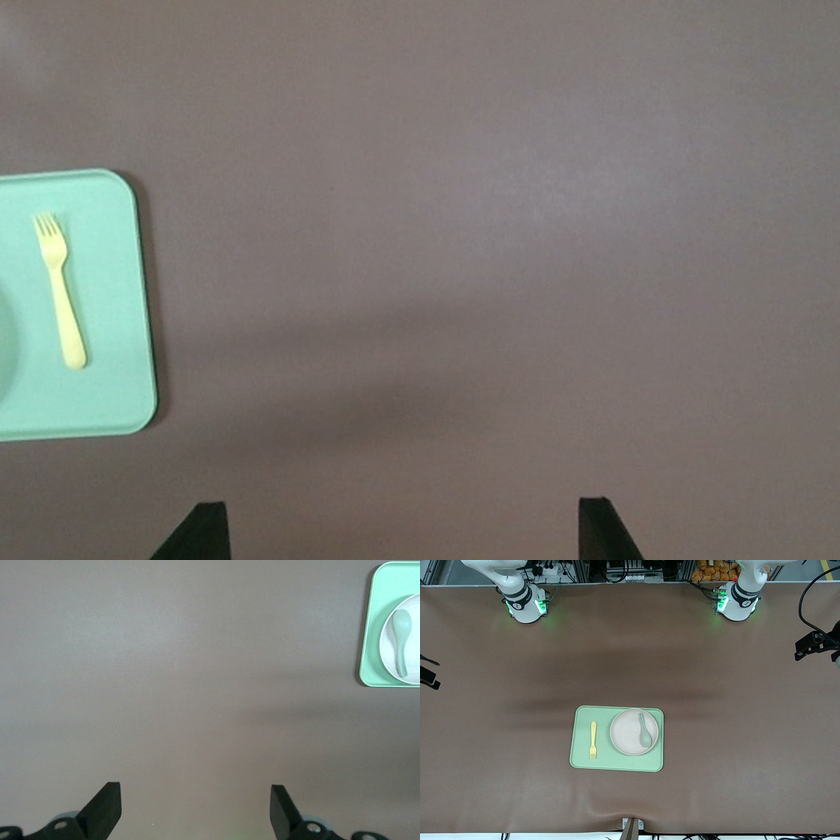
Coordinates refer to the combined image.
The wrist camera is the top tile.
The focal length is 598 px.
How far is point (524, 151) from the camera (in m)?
0.567
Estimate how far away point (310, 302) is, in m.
0.591
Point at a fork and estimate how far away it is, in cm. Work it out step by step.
Pixel: (58, 297)
Edges: (46, 215), (78, 368)
Span in the image = sqrt((78 - 46)^2 + (368 - 215)^2) = 156 px
True span: about 15.8 cm
Distance from the camera = focal length * true span / span in the image = 598 * 15.8 / 156 = 60.6 cm
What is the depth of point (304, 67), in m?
0.570
